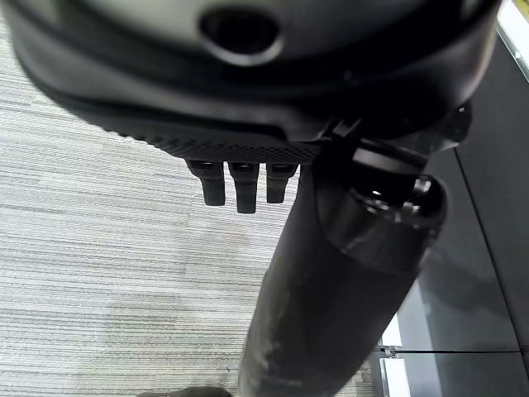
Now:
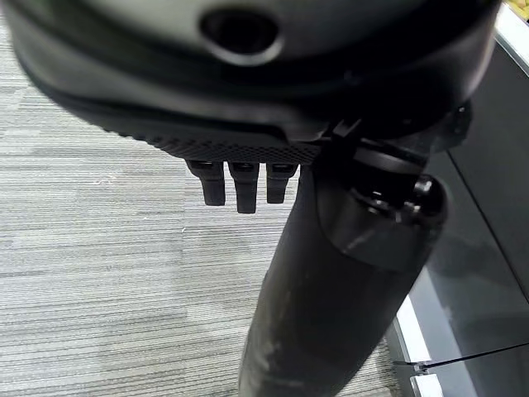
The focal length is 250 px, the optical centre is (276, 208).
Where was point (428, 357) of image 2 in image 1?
[400, 343]
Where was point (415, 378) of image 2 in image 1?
[384, 360]
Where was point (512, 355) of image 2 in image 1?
[484, 360]
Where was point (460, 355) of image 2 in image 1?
[432, 348]
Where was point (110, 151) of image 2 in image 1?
hidden
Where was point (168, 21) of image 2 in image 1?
on the gripper
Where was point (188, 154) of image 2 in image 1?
on the gripper
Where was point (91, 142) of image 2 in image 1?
hidden
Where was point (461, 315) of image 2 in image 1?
[441, 315]
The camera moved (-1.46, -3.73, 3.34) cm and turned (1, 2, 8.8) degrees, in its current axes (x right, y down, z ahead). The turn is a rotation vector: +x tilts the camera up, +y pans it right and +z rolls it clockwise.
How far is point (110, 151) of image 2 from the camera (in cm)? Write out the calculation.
Match in image 1: hidden, so can't triangulate
Depth ~ 74.1 cm
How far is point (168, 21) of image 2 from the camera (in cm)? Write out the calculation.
Match in image 1: it moves with the camera, so can't triangulate
Depth ~ 4.2 cm
